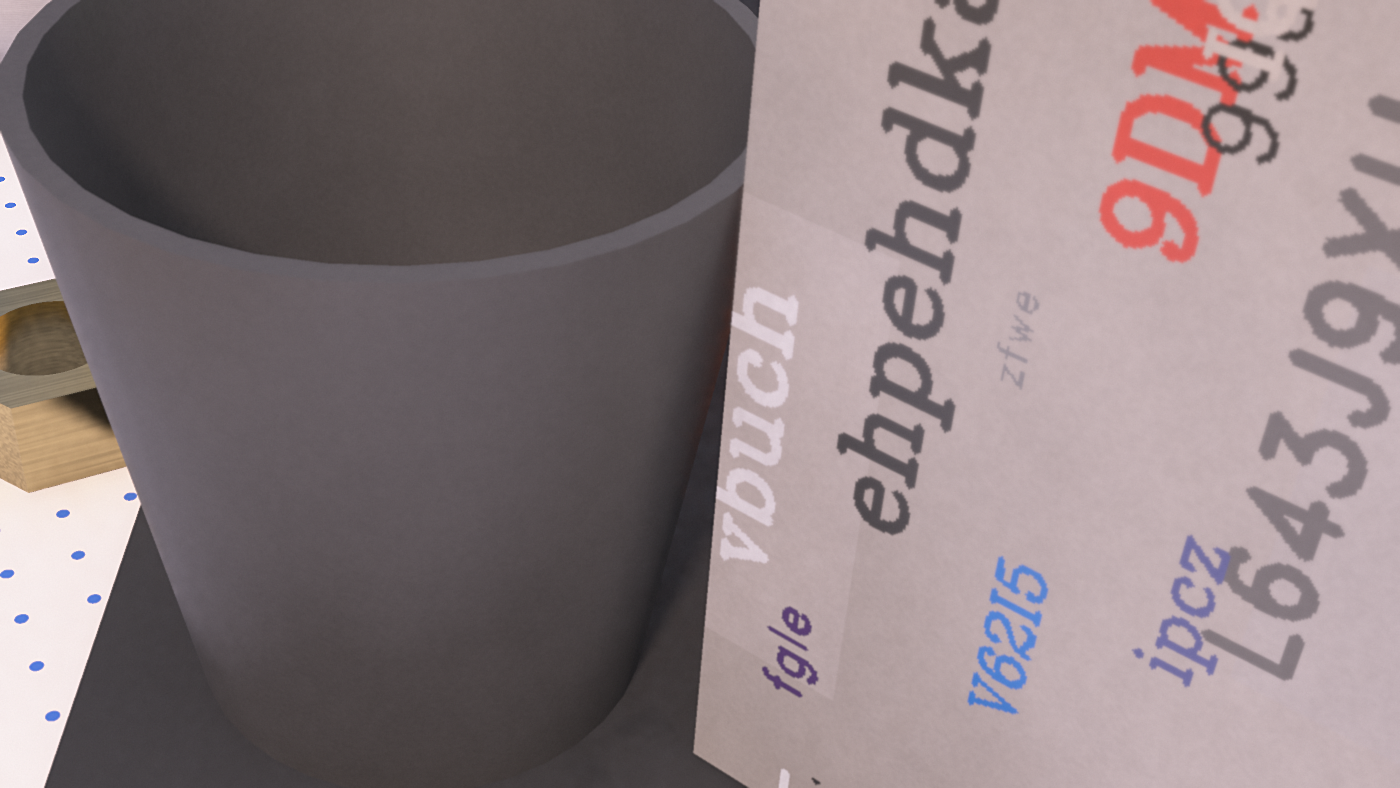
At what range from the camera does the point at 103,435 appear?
11.43 inches

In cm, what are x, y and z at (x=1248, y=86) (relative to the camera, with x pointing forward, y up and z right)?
(15.7, 2.6, 4.7)

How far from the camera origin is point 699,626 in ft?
0.897

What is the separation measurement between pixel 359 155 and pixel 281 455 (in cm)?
7.6

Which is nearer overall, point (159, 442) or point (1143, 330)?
point (1143, 330)

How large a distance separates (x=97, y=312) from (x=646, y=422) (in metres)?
0.061

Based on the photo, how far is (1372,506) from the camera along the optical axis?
16.9cm

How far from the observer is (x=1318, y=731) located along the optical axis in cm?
18.4

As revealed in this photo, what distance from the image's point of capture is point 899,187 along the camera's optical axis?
185mm

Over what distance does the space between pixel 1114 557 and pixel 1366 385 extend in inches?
1.42

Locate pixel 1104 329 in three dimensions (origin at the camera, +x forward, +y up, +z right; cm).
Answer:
(17.8, 0.6, 3.9)

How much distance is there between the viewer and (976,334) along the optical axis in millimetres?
188

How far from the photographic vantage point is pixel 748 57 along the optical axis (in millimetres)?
227

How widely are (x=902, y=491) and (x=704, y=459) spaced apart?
10.2 centimetres

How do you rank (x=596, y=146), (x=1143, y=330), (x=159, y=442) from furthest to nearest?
(x=596, y=146) > (x=159, y=442) > (x=1143, y=330)

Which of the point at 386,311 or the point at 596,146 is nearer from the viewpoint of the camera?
the point at 386,311

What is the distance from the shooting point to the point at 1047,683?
20.5 cm

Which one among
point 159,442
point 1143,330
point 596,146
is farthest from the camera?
point 596,146

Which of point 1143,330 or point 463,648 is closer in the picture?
point 1143,330

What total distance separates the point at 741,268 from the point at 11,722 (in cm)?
12.4

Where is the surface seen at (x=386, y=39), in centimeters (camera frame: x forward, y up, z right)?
(25.6, 4.9, -4.3)

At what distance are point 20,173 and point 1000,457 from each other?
108 mm

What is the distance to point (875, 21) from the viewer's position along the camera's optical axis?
7.00 inches
